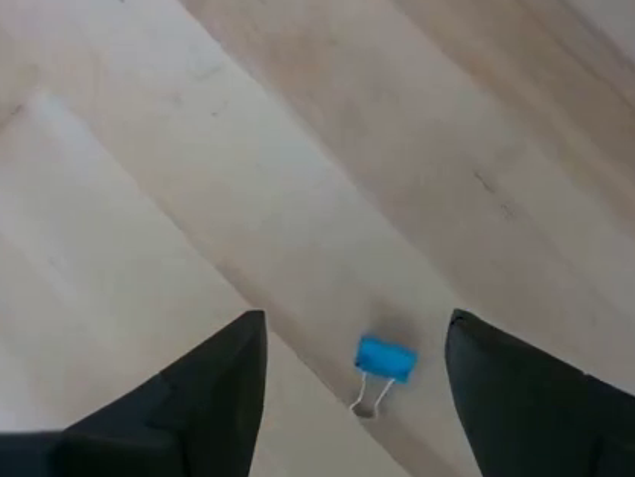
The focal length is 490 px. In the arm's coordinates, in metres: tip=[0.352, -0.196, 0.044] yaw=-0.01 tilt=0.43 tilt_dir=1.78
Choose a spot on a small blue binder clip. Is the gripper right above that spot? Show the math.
Small blue binder clip: at (384, 364)
Where the gripper would land: (359, 319)
Error right in the image ≈ 0.007 m
Error up in the image ≈ -0.012 m
Image right, in the arm's axes = (cos(yaw), sin(yaw)) = (cos(-0.01), sin(-0.01)) = (1.000, -0.010)
Image up, in the arm's axes = (-sin(yaw), cos(yaw)) = (0.010, 1.000)
Move = error right × image right + error up × image up = 0.007 × (1.000, -0.010) + (-0.012) × (0.010, 1.000) = (0.007, -0.012) m
Goal = tip + move = (0.352, -0.196) + (0.007, -0.012) = (0.359, -0.208) m
Distance to move = √(0.007² + (-0.012)²) = 0.014 m
Lined up (within 0.02 m)? 0.014 < 0.02, so yes
